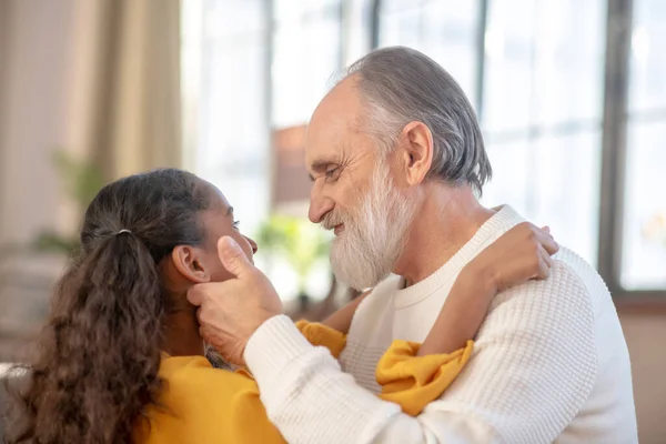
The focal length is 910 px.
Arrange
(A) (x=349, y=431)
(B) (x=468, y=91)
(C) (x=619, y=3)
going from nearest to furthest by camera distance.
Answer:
1. (A) (x=349, y=431)
2. (C) (x=619, y=3)
3. (B) (x=468, y=91)

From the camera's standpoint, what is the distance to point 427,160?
81.0 inches

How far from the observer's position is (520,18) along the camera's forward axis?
4879mm

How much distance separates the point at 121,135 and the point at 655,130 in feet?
14.9

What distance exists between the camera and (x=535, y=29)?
4.78 metres

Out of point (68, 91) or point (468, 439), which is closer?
point (468, 439)

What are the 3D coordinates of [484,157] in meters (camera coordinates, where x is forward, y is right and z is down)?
(2.21, 0.37, -0.16)

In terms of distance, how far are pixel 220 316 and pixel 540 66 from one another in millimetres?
3372

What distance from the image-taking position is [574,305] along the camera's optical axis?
174 centimetres

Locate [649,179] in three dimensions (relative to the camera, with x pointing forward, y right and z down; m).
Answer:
(4.13, 1.44, -0.19)

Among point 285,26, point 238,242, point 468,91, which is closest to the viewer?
point 238,242

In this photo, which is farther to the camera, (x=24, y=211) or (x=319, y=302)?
(x=24, y=211)

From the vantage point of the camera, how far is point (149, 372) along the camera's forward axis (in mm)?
1705

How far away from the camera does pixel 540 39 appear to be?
187 inches

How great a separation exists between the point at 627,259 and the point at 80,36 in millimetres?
5130

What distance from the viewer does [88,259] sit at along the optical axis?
1824mm

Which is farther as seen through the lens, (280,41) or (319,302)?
(280,41)

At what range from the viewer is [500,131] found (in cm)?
494

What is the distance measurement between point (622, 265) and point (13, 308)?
5.11 m

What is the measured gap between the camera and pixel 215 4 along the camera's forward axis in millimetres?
7473

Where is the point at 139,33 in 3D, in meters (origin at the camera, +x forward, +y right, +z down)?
(7.16, -1.52, -1.48)

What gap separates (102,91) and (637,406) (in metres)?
5.28

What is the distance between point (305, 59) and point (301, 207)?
1216 mm
